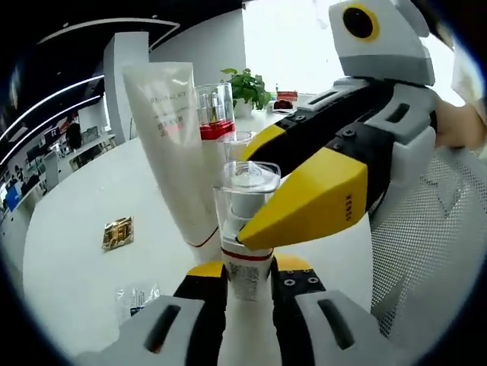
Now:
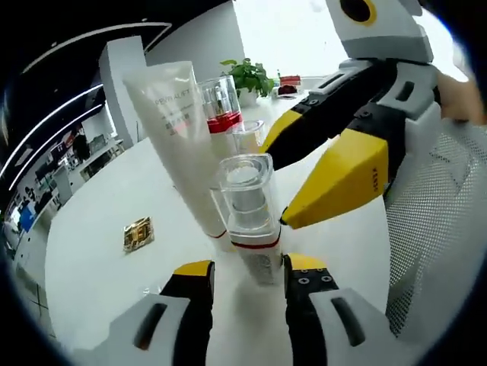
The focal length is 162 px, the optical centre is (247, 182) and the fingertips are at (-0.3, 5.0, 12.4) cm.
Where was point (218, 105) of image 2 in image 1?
[213, 112]
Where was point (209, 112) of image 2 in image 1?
[203, 118]
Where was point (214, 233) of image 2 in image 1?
[194, 242]
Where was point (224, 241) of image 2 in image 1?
[204, 251]
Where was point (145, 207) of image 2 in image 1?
[129, 207]
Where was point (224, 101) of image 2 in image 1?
[219, 109]
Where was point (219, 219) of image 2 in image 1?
[202, 227]
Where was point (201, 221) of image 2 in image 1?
[182, 228]
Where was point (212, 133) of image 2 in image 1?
[204, 139]
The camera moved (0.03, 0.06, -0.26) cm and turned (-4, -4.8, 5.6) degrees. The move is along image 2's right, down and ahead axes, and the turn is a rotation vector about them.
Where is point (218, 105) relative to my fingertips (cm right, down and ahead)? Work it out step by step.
Match in image 1: (213, 112)
Lens distortion: small
Without the rotation = (213, 112) rotated by (4, 4.8, -5.6) degrees = (219, 103)
Disparity in y = 103 − 105 = -2 px, too small to triangulate
Estimated depth ≈ 13.0 cm
Right of the camera ≈ -2.5 cm
Down from the camera ≈ -6.8 cm
From the fingertips = (right, down, depth) − fingertips = (-2.5, -6.8, 13.0) − (-0.3, 5.0, 12.4) = (-2.2, -11.8, 0.6) cm
Would the fingertips close on that exact spot? no
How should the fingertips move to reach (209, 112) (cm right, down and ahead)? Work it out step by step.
Match in image 1: (203, 118)
Lens distortion: small
Without the rotation = (203, 118) rotated by (4, 4.8, -5.6) degrees = (210, 110)
Disparity in y = 110 − 112 = -2 px, too small to triangulate
Estimated depth ≈ 13.1 cm
Right of the camera ≈ -3.3 cm
Down from the camera ≈ -6.2 cm
From the fingertips = (right, down, depth) − fingertips = (-3.3, -6.2, 13.1) − (-0.3, 5.0, 12.4) = (-3.0, -11.2, 0.7) cm
Would the fingertips close on that exact spot? no
